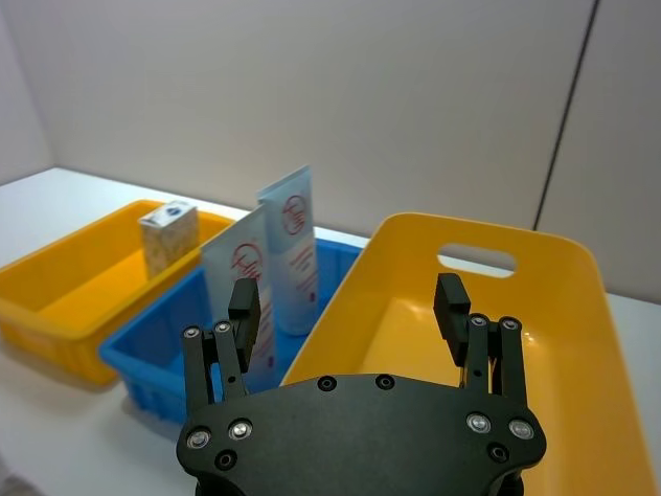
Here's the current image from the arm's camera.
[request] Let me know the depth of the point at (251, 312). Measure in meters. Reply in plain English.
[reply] That's 0.164 m.
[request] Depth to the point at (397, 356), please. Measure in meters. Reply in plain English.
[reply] Somewhere near 0.442 m.
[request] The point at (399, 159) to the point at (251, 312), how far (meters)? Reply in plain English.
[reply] About 0.452 m.
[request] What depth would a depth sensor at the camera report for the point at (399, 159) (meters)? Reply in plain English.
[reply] It's 0.571 m away.
